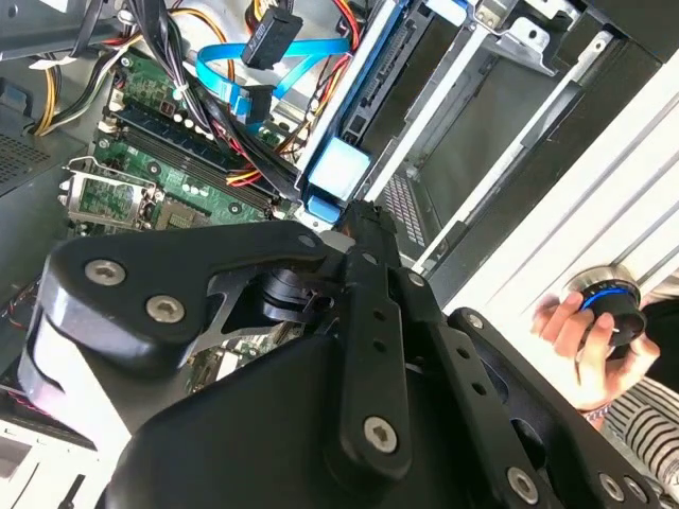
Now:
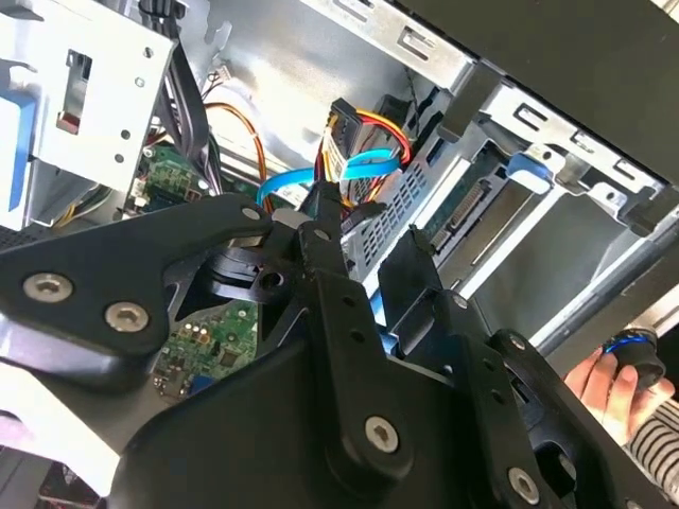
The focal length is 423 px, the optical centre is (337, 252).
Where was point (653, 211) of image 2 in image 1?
[570, 41]
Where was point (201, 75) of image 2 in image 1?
out of view
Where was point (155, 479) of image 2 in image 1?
on the gripper
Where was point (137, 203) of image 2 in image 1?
[112, 108]
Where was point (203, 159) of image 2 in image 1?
[163, 39]
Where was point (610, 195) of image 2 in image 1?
[532, 33]
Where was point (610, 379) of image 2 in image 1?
[585, 330]
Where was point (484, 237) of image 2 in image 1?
[413, 87]
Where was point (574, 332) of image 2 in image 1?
[506, 189]
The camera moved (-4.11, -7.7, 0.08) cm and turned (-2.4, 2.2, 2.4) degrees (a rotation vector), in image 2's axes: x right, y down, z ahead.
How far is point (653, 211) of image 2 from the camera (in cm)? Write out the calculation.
In image 1: (570, 41)
Lens distortion: small
With the camera's turn undone = (570, 41) rotated by (2.4, -2.2, -2.4) degrees = (545, 14)
Shift in y = 14 - 211 = -197 px
Pixels from centre = 14 - 252 = -238 px
Depth = (focal length * move down - pixels from centre * move ahead) / shift = (423 * (-7.7) - (-238) * 0.08) / (-197) = (-3257.1 - (-19.04)) / (-197) = -3238.06 / (-197) = 16.4 cm
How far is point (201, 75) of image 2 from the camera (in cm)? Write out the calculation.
In image 1: out of view, so can't triangulate
Depth ≈ 23.2 cm
